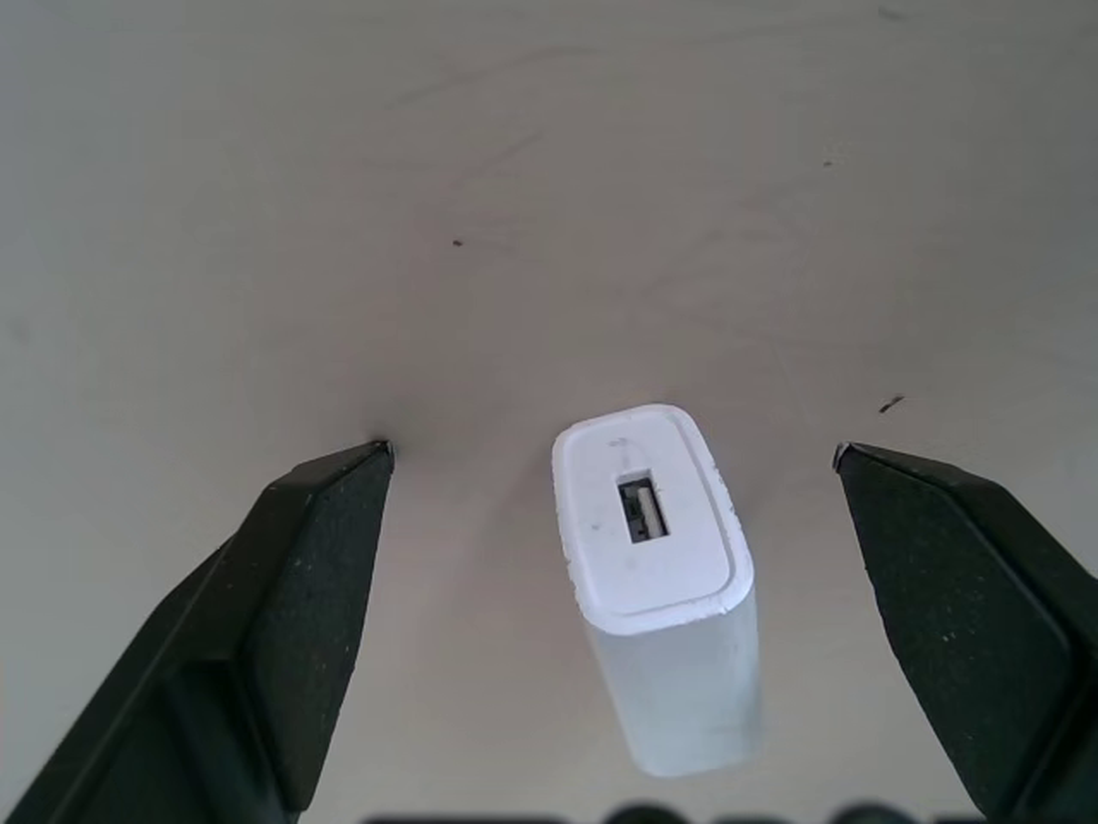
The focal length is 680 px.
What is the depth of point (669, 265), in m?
0.093
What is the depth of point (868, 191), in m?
0.089
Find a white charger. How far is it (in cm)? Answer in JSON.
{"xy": [659, 577], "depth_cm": 8.6}
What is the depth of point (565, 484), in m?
0.100
